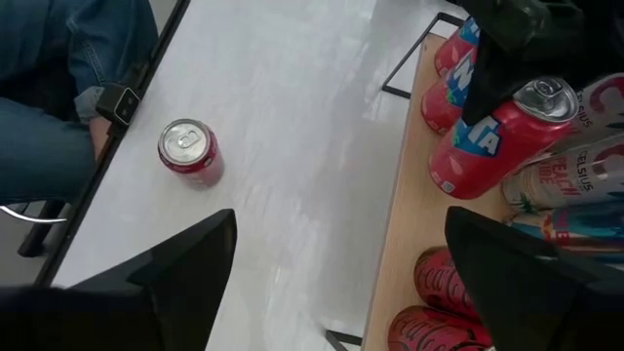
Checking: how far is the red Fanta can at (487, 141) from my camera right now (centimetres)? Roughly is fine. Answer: 24 centimetres
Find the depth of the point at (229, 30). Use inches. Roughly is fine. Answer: 21 inches
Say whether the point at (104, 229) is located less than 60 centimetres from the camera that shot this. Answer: Yes
